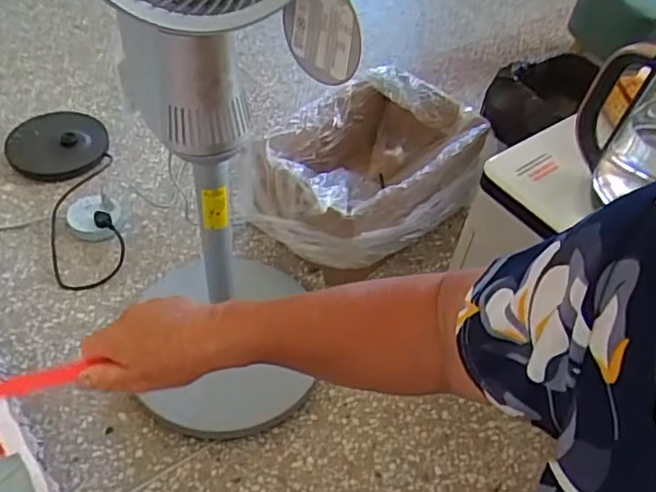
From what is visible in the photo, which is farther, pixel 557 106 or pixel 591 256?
pixel 557 106

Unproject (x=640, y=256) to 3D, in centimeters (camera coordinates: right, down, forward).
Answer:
(13.1, 0.5, 25.9)

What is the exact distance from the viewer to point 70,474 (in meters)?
0.893

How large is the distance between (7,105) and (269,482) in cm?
107.5

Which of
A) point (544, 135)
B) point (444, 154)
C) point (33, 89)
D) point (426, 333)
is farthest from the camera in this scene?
point (33, 89)

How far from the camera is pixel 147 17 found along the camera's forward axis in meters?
0.494

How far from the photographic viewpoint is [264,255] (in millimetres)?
1187

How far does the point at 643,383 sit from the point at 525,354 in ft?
0.305

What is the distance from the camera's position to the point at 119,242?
3.850ft

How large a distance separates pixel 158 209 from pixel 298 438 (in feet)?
1.824

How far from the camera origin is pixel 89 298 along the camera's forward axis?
109.9 centimetres

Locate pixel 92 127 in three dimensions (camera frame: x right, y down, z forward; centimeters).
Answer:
(-52.0, -26.3, 135.9)

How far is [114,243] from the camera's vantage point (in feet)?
3.850

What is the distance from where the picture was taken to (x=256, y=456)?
3.054 ft

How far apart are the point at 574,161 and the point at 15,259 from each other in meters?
0.972

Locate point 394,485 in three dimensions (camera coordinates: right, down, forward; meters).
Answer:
(0.098, 0.356, 0.916)

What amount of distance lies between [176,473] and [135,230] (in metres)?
0.497

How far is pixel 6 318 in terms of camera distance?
1.058 m

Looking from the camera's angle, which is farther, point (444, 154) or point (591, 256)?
point (444, 154)

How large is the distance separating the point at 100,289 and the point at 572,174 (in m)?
0.810

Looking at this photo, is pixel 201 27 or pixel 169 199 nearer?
pixel 201 27

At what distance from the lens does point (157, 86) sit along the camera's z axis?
717 millimetres

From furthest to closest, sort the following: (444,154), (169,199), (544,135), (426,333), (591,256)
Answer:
(169,199), (444,154), (544,135), (426,333), (591,256)
